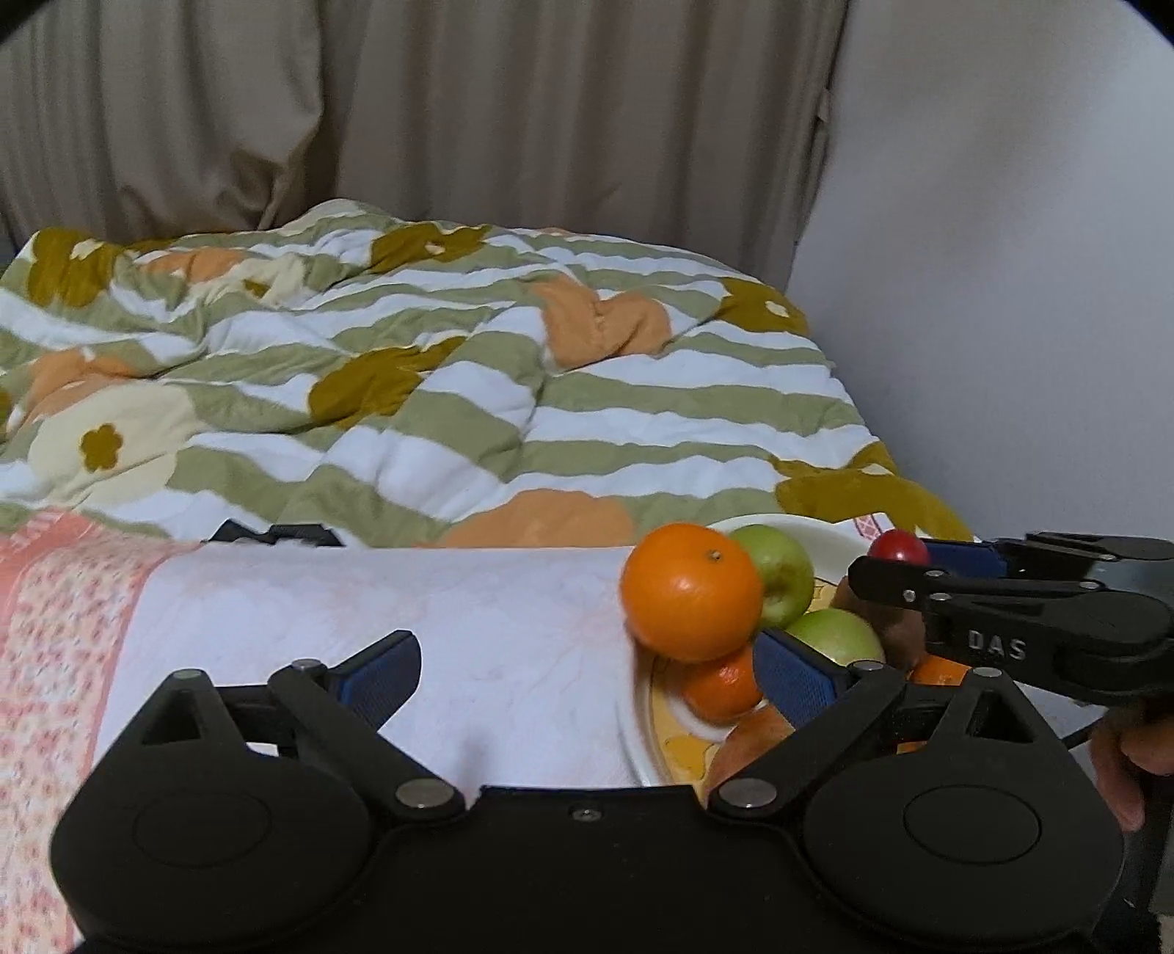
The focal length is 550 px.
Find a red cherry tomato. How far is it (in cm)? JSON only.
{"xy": [894, 544], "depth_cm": 21.1}
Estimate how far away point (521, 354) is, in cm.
66.3
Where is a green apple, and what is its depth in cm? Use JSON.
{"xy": [837, 634], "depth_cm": 21.3}
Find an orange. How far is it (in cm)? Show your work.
Position in the image: (690, 588)
Opposite edges: (669, 657), (712, 529)
Size in the image = √((712 − 669)² + (657 − 529)²) = 135 px
Real size ≈ 5.2 cm
Depth = focal length × real size ÷ size in the image = 550 × 5.2 ÷ 135 = 21.2 cm
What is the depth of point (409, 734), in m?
0.213
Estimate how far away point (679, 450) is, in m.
0.621
